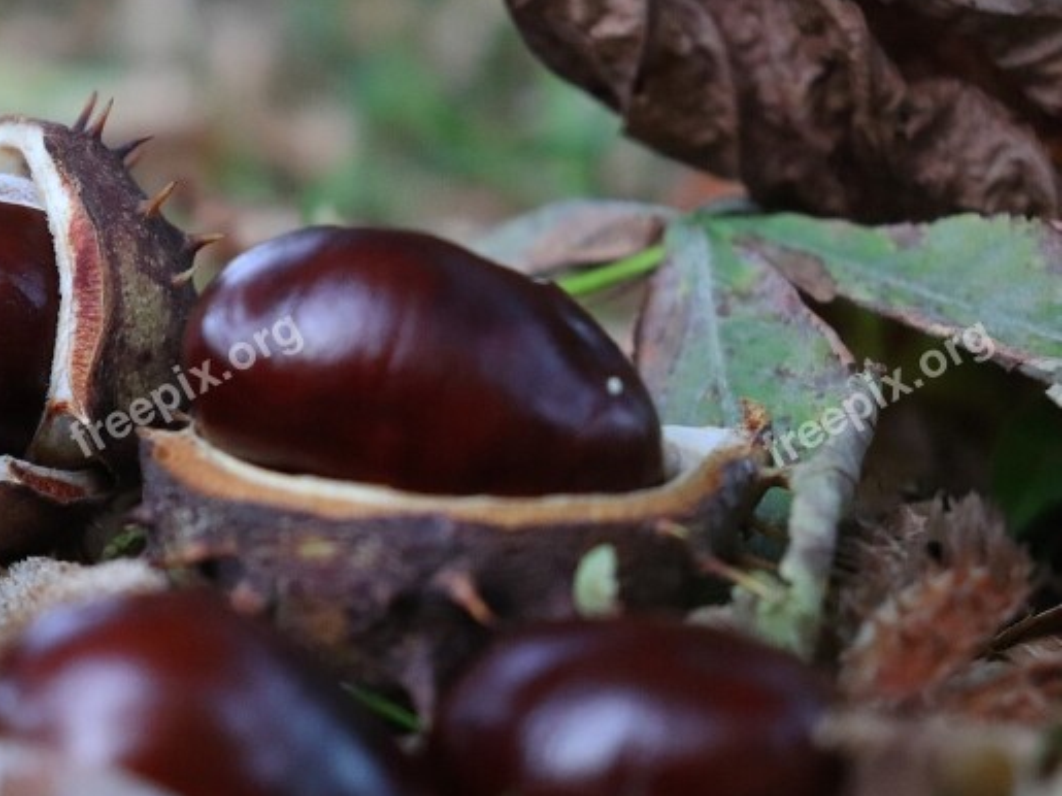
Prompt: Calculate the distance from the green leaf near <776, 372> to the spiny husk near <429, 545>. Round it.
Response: Approximately 6 cm

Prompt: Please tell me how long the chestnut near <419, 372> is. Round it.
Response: Approximately 3 cm

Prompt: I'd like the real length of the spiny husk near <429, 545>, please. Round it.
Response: Approximately 4 cm

